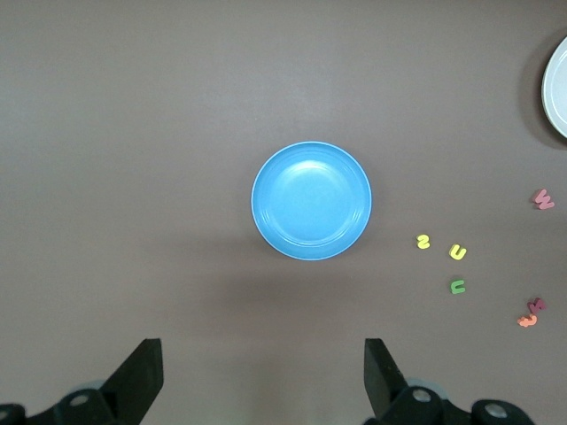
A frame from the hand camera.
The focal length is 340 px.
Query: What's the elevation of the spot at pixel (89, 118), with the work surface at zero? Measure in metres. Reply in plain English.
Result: Its height is 0.000 m.
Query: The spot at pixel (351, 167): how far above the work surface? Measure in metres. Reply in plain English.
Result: It's 0.017 m up.
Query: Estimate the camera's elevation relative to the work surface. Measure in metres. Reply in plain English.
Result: The camera is at 0.588 m.
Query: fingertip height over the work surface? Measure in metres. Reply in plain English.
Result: I'd estimate 0.435 m.
